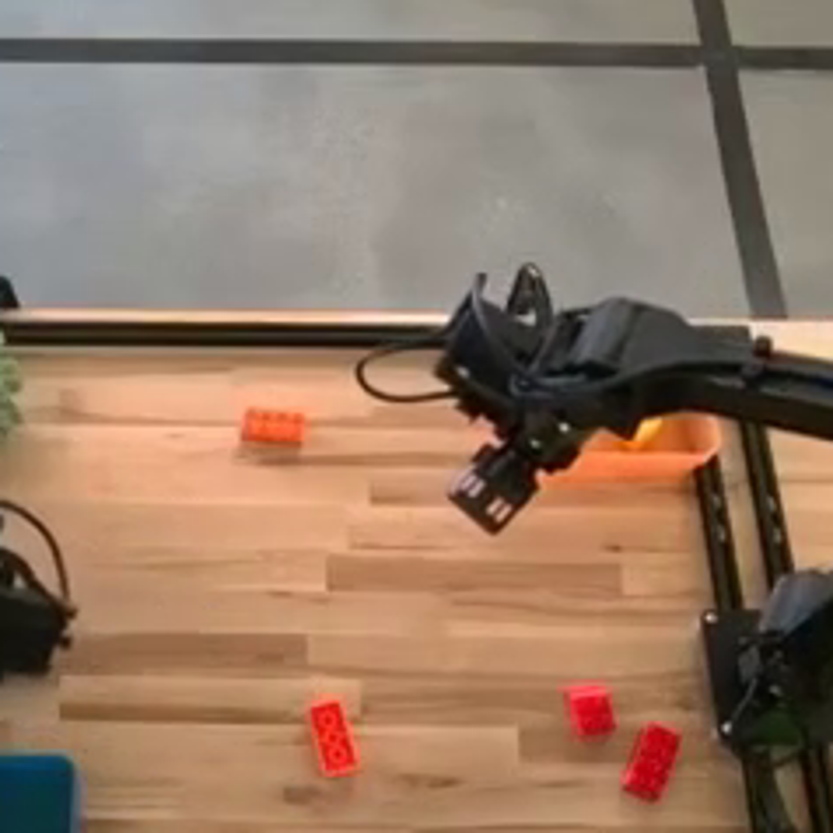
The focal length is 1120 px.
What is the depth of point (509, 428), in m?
0.900
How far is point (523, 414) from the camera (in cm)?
87.7
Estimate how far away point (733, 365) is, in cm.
72.1
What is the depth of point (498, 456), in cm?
94.1
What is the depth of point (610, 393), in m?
0.751
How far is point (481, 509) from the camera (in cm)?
90.7
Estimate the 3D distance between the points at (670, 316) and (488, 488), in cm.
21.4
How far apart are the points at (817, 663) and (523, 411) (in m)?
0.319
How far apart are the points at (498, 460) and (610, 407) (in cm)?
18.4
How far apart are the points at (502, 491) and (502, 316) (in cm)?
16.1
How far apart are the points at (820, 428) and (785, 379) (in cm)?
3.8
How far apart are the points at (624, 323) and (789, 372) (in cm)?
10.9
